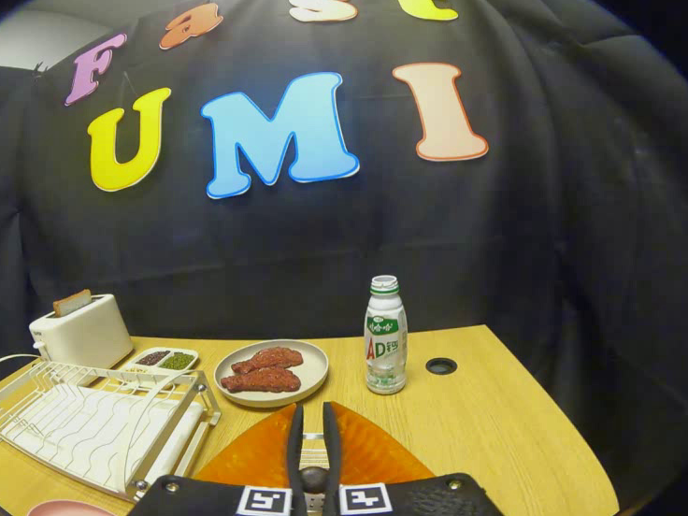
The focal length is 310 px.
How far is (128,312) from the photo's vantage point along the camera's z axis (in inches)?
26.58

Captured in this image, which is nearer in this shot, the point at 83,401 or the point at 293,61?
the point at 83,401

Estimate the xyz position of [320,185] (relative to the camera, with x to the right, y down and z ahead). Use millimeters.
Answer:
(-47, -174, 623)

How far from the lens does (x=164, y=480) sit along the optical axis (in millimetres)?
51

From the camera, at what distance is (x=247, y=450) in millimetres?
84

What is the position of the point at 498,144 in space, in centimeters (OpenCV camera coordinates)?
(35.0, -29.8, 58.4)

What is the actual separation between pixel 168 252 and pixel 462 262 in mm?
677

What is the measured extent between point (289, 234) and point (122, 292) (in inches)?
19.80

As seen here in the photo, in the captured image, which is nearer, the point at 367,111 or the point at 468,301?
the point at 367,111

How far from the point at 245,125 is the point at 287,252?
349mm

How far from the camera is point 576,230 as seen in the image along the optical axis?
1.818ft

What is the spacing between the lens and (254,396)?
41.8 centimetres

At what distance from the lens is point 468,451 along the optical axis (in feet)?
0.866

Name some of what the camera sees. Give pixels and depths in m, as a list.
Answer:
- white rack [93,422]: 0.285 m
- toaster [81,332]: 0.422 m
- orange mat [364,451]: 0.087 m
- bench [503,441]: 0.267 m
- small tray [163,360]: 0.517 m
- bottle [385,336]: 0.392 m

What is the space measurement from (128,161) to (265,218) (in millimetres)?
439

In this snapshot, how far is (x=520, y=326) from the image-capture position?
651mm

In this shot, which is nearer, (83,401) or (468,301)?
(83,401)

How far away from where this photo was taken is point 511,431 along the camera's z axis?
28.2 cm
